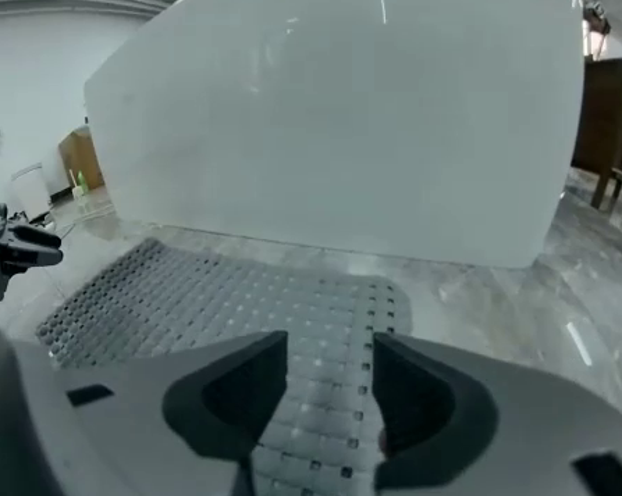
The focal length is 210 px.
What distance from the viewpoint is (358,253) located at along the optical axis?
410mm

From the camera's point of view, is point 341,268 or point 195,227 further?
point 195,227

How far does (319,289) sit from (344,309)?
0.057m

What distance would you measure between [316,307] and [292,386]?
0.389ft

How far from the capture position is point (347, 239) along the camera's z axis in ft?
1.317

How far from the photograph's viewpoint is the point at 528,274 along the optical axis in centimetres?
28.8

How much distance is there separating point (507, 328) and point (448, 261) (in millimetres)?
159

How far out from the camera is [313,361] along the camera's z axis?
9.29 inches

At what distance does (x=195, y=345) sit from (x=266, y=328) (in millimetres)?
105

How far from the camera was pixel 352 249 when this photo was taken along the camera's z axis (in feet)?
1.339

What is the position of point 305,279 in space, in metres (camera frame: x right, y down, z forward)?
(-0.010, 0.055, 0.361)

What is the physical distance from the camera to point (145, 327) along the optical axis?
0.297 metres

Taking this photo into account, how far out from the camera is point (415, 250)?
1.181ft

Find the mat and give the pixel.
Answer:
(205, 286)

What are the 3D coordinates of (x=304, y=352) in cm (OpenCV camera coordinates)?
(-1.0, 12.8, 24.9)

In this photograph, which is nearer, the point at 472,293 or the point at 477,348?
the point at 477,348

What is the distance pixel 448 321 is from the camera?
25.6cm

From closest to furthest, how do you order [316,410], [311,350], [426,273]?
[316,410] < [311,350] < [426,273]
